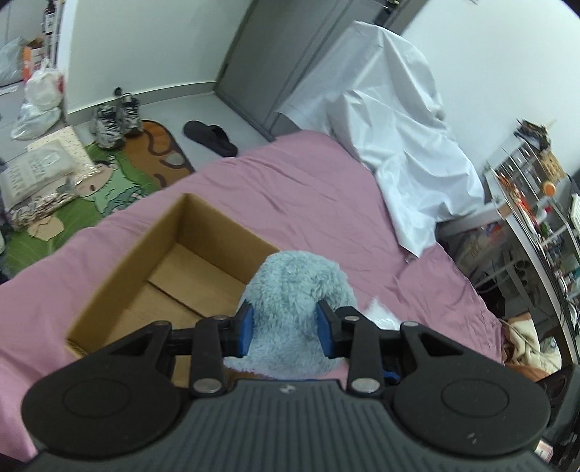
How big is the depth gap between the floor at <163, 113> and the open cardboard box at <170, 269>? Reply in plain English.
The additional distance from the camera to the floor at <163, 113>, beyond the open cardboard box at <170, 269>, is 827 millimeters.

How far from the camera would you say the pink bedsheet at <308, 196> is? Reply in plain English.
The pink bedsheet at <308, 196> lies at roughly 509 millimeters from the camera.

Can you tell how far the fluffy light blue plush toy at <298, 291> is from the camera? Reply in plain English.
From the viewpoint of this photo, the fluffy light blue plush toy at <298, 291> is 141 millimeters away.

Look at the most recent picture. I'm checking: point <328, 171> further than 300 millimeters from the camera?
yes

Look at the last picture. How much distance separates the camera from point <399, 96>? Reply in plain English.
Along the camera's viewing axis, point <399, 96> is 719 millimeters out.

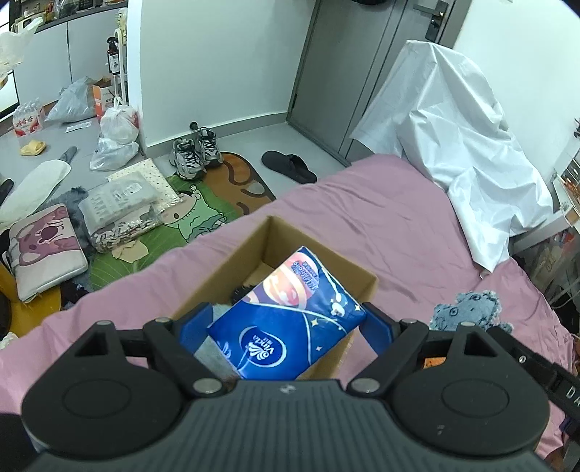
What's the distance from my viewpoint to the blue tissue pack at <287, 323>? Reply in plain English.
In camera coordinates, the blue tissue pack at <287, 323> has a depth of 120 millimeters.

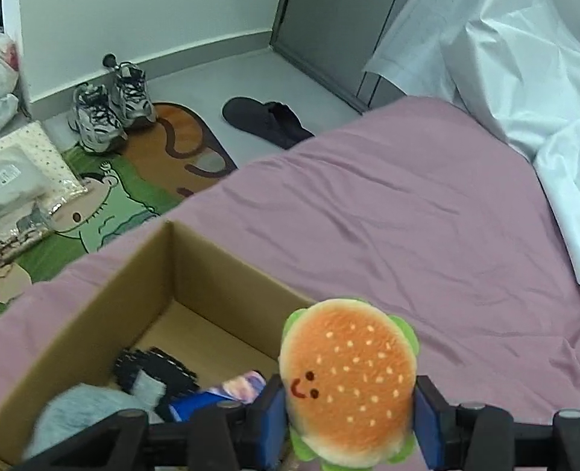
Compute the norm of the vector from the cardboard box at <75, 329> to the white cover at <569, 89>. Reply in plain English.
Taking depth into account, the cardboard box at <75, 329> and the white cover at <569, 89> are 785 millimeters apart.

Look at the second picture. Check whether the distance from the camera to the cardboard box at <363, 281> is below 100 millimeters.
no

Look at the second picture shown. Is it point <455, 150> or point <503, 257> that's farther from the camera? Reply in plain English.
Comparing point <455, 150> with point <503, 257>, the object at greater depth is point <455, 150>.

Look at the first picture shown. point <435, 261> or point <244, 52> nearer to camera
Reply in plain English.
In the comparison between point <435, 261> and point <244, 52>, the closer to the camera is point <435, 261>.

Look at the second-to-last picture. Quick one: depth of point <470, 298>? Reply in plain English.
The distance from the camera to point <470, 298> is 184 millimeters.

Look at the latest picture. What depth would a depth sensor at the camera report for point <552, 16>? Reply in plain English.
Point <552, 16> is at a depth of 633 millimeters.

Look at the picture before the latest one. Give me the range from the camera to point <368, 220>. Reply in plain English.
In camera coordinates, point <368, 220> has a depth of 492 millimeters.

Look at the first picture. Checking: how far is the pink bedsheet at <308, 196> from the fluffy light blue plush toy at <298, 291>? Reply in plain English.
The 3D distance between the pink bedsheet at <308, 196> and the fluffy light blue plush toy at <298, 291> comes to 386 millimeters.

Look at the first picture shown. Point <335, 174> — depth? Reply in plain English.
The camera sees point <335, 174> at a depth of 593 millimeters.

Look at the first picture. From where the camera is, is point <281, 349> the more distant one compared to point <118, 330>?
no

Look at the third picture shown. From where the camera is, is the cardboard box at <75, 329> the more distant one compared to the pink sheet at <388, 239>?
no

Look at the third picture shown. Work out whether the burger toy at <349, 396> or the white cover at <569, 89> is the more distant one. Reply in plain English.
Between the burger toy at <349, 396> and the white cover at <569, 89>, the greater distance from the camera belongs to the white cover.

